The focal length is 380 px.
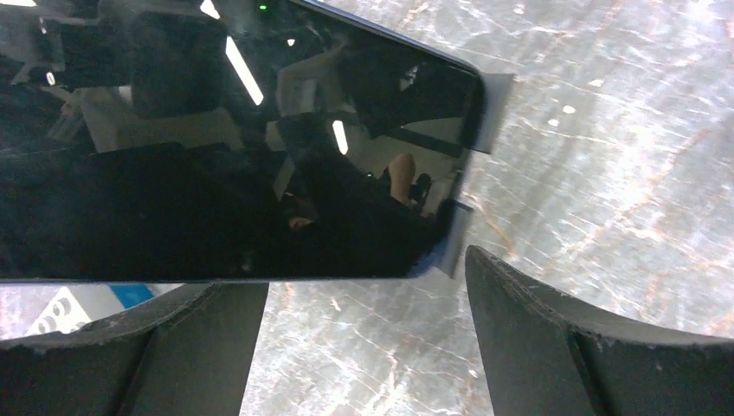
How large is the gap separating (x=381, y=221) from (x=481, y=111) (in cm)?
4.6

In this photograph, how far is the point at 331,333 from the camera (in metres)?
0.190

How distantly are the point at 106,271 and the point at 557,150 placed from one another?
155 mm

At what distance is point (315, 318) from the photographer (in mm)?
192

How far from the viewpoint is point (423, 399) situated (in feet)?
0.590

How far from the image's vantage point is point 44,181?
0.225ft

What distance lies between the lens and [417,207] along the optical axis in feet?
0.370

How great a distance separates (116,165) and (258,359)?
0.528ft

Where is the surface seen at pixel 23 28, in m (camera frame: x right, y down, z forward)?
(-0.057, -0.030, 0.061)

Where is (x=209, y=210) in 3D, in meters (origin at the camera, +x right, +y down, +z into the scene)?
(-0.037, 0.000, 0.084)

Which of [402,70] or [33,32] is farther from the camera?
[402,70]

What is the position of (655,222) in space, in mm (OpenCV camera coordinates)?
(110, 5, 144)

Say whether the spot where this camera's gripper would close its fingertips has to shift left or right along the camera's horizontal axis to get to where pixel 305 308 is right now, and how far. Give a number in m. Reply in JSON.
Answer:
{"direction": "left", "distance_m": 0.033}

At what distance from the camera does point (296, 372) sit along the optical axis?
199mm

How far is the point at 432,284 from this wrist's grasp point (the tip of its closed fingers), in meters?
0.041

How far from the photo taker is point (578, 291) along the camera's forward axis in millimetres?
155

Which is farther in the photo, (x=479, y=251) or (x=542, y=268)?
(x=542, y=268)

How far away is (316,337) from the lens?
0.634 ft

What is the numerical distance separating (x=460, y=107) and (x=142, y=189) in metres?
0.083

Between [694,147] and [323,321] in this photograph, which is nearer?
[694,147]

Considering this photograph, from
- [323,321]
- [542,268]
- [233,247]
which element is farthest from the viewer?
[323,321]

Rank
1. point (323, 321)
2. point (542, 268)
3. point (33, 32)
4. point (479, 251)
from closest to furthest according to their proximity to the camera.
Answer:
point (33, 32) → point (479, 251) → point (542, 268) → point (323, 321)

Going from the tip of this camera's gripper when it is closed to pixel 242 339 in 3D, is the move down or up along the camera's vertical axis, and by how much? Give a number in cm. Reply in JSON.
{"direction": "down", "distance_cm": 2.3}

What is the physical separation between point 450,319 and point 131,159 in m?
0.142

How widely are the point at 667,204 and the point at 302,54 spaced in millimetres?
146

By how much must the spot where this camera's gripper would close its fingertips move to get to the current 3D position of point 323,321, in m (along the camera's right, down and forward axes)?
(-0.023, 0.039, 0.042)

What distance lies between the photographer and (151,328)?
7.3 centimetres
